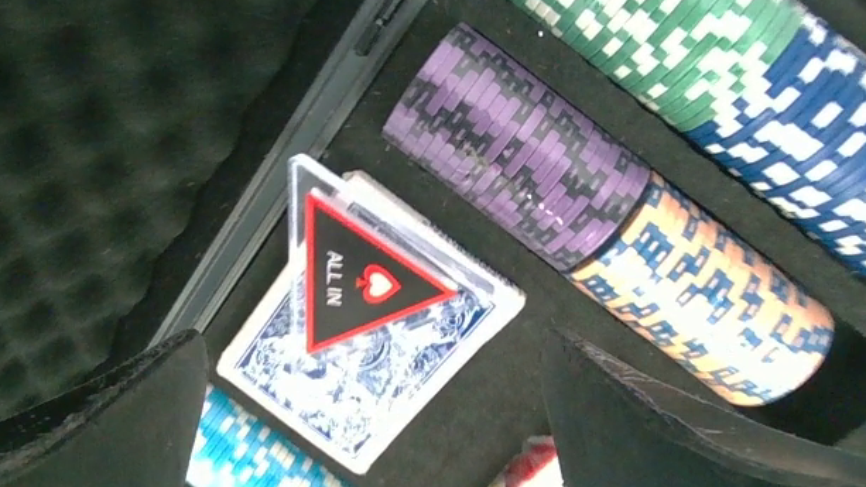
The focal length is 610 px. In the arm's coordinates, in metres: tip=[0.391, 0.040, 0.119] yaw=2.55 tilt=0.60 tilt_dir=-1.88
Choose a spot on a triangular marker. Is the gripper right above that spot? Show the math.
Triangular marker: pixel (369, 287)
Spot straight below the gripper: (396, 289)
Gap right in the image ≈ -0.009 m
Gap up in the image ≈ 0.000 m
Image right, in the arm's axes = (cos(yaw), sin(yaw)) = (cos(2.55), sin(2.55)) = (-0.830, 0.558)
Image up, in the arm's axes = (-sin(yaw), cos(yaw)) = (-0.558, -0.830)
Move = gap right × image right + gap up × image up = -0.009 × (-0.830, 0.558) + 0.000 × (-0.558, -0.830) = (0.007, -0.005) m
Target = tip + move = (0.391, 0.040) + (0.007, -0.005) = (0.398, 0.035) m
Distance to move = √(0.007² + (-0.005)²) = 0.009 m
Lined up (within 0.02 m)? 0.009 < 0.02, so yes
